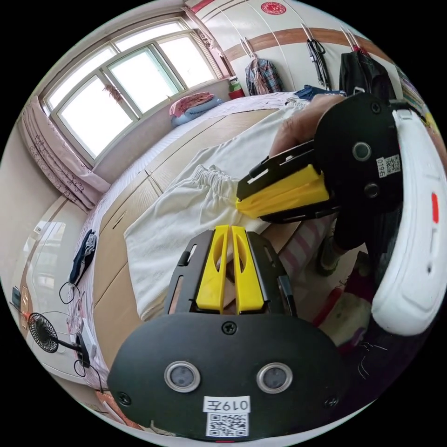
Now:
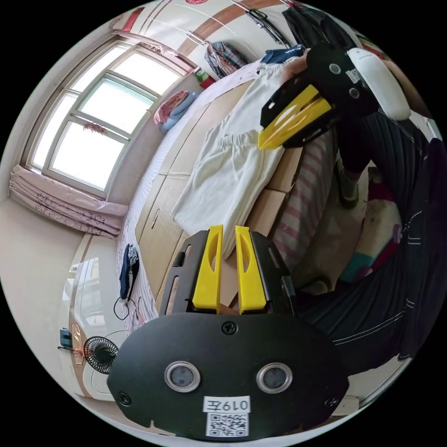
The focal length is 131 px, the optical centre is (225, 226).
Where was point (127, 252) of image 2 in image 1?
[87, 239]
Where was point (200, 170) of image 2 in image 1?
[165, 198]
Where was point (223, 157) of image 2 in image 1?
[194, 196]
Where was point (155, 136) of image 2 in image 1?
[164, 126]
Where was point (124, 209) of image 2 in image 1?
[105, 186]
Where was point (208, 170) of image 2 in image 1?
[174, 203]
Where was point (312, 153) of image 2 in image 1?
[301, 236]
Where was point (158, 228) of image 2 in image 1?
[116, 234]
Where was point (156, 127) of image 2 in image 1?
[168, 117]
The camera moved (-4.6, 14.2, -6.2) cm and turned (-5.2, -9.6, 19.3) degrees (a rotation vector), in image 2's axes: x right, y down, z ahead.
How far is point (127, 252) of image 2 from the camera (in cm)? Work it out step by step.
In image 1: (87, 239)
Lens distortion: too large to triangulate
Depth ≈ 89.3 cm
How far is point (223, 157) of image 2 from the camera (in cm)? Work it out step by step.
In image 1: (194, 196)
Lens distortion: too large to triangulate
Depth ≈ 40.2 cm
